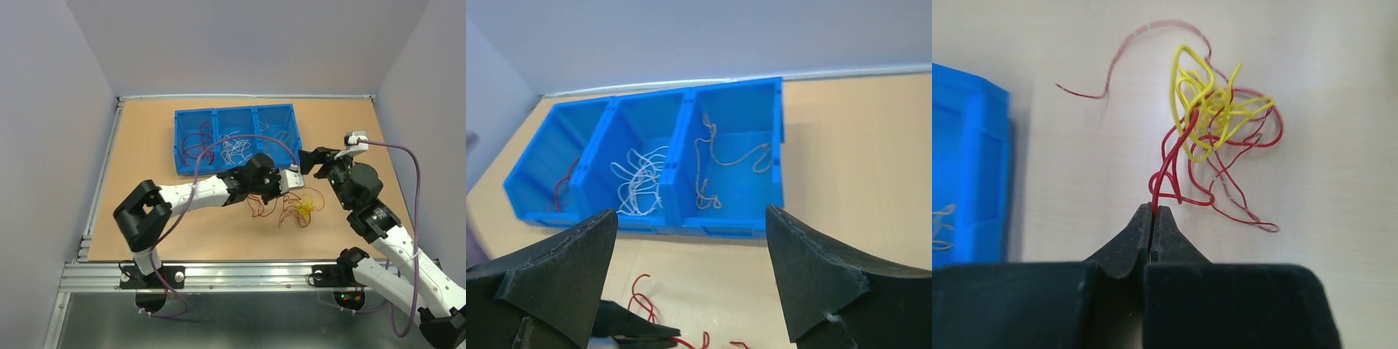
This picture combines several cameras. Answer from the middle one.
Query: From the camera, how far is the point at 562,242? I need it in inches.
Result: 4 in from the camera.
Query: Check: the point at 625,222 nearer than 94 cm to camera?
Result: yes
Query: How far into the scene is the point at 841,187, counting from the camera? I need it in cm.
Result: That's 44 cm.
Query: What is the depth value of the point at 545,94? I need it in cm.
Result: 89 cm or so.
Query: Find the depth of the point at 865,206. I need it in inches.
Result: Roughly 16 in.
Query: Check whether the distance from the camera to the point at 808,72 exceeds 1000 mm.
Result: no
